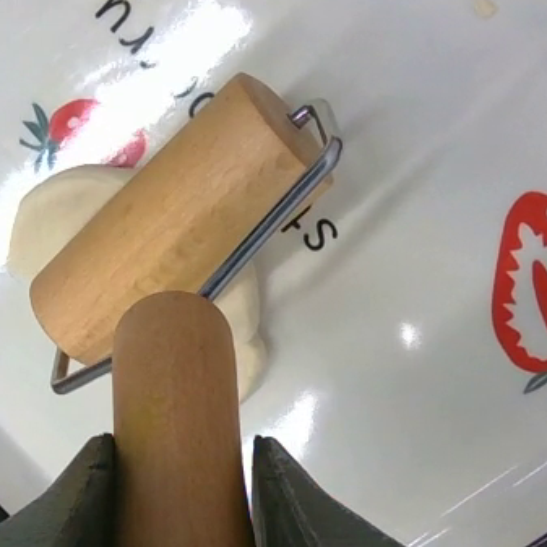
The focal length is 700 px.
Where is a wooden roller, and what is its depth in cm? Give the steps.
Pixel: (156, 242)
Edge pixels: (57, 343), (288, 107)
Size in the image = sqrt((288 - 57)^2 + (343 - 107)^2) = 330 px
Actual size ≈ 9.5 cm
Depth = focal length * actual size / size in the image = 700 * 9.5 / 330 = 20.2 cm
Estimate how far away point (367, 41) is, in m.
0.21
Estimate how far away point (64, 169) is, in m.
0.24
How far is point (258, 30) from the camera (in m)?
0.22
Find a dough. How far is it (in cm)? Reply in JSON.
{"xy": [70, 197], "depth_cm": 24.4}
